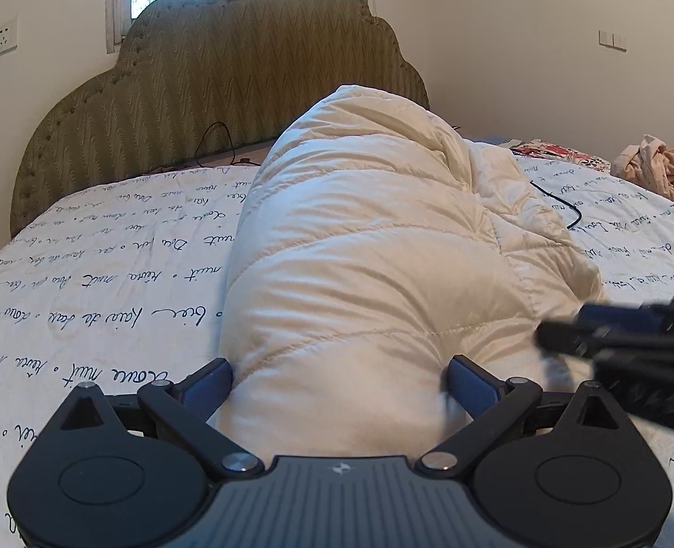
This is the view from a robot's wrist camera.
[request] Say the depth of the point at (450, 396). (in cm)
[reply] 12.6 cm
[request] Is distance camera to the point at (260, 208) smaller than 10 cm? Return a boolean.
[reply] False
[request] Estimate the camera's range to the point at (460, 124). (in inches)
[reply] 75.5 in
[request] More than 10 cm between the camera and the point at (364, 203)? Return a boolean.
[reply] True
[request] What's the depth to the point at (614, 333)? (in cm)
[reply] 9.0 cm
